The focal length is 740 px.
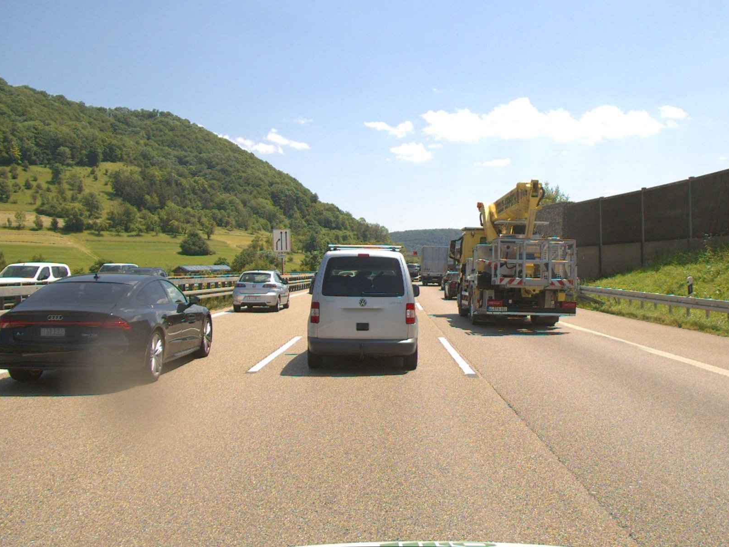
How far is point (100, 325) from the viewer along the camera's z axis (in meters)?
8.92

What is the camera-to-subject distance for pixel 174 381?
10.3 metres

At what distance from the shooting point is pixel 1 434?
6901 mm

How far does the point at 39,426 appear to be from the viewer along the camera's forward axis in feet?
24.2

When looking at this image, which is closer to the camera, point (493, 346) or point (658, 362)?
point (658, 362)

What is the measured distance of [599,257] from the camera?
4554cm

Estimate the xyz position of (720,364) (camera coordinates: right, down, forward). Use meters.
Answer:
(5.93, 1.46, 12.02)

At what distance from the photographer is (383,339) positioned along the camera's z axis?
10765mm

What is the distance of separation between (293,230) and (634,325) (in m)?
35.2

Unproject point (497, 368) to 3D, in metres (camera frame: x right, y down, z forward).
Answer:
(2.10, 1.44, 11.56)

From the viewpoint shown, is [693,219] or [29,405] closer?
[29,405]

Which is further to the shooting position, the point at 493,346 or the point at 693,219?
the point at 693,219

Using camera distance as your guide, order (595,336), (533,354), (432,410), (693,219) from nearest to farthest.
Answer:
(432,410) → (533,354) → (595,336) → (693,219)

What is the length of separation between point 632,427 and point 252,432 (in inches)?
147

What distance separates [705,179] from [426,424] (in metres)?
31.0

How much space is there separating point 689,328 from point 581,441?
14.8 m

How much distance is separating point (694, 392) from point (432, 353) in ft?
18.0

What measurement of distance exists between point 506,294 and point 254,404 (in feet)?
41.0

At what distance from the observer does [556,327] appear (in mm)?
19639

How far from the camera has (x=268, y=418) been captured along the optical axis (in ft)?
25.6

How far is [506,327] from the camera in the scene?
19.9m

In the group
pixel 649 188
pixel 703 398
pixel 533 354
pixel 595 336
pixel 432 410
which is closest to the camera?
pixel 432 410

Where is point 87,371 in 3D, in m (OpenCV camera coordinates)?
(-3.23, 1.09, 8.76)
